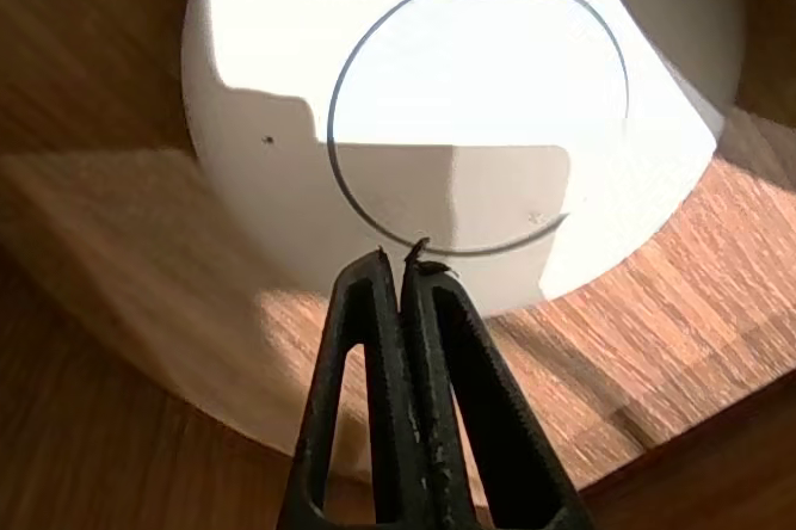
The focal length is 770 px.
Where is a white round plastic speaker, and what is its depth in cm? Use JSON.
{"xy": [467, 25], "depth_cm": 11.5}
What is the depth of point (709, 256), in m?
0.196
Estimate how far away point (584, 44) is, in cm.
11.7
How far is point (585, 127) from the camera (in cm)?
12.5
